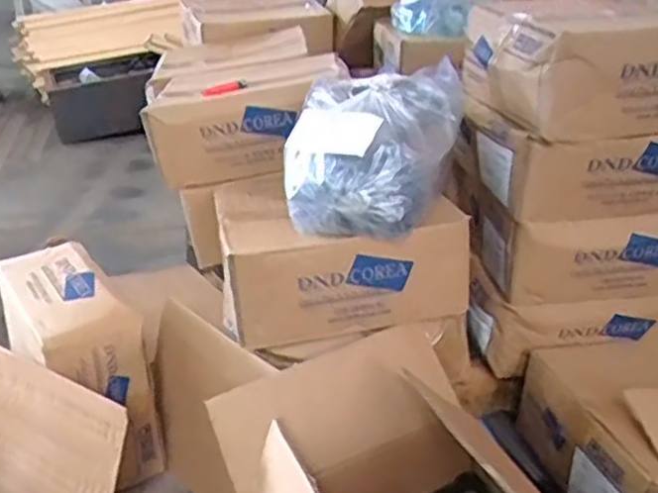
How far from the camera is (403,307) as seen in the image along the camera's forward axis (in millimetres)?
1010

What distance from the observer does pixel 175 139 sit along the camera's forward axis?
3.946 feet

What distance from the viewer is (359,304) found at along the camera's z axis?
3.223ft

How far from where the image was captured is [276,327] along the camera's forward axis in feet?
3.198

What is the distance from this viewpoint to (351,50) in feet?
6.932

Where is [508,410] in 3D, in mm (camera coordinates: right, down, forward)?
(292, 266, 1179)

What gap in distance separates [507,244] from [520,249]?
20 mm

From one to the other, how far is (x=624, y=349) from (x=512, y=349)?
0.167m

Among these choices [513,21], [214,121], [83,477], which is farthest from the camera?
[214,121]

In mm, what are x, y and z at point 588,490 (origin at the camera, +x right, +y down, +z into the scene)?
(336, 316, 941)

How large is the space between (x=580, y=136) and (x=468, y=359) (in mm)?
372

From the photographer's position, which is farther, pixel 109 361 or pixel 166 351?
pixel 166 351

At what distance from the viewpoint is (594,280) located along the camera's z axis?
1.032m

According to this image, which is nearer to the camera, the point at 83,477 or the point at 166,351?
the point at 83,477

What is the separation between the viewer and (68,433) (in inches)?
38.18

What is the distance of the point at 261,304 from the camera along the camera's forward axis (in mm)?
955

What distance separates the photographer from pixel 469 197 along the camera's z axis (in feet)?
4.219

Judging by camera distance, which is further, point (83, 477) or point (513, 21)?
point (513, 21)

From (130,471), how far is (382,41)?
1245 mm

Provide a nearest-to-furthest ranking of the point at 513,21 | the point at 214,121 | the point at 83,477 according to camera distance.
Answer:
the point at 83,477 < the point at 513,21 < the point at 214,121

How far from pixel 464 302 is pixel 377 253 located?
177mm

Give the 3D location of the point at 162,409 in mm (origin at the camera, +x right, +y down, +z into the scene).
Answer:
(-266, 259, 1162)

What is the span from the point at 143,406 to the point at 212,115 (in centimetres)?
47.2
